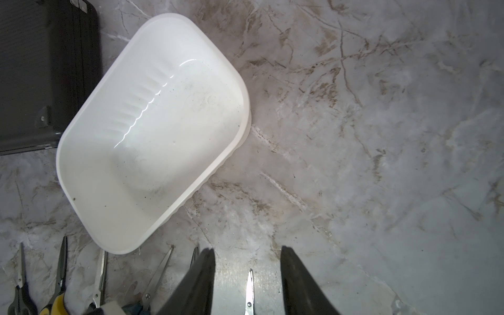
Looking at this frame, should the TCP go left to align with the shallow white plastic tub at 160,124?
yep
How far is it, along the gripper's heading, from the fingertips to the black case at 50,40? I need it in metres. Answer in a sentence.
The forward distance from the fingertips along the gripper's pointing direction to the black case at 50,40 is 0.207 metres.
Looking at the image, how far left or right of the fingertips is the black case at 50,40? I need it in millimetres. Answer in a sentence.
Centering the tool tip on the black case at 50,40 calls for a sideways translation of 264 millimetres left.
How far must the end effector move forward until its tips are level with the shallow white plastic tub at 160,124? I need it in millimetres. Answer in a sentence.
Only counting the approach direction, the shallow white plastic tub at 160,124 is forward of the fingertip plane by 192 millimetres.
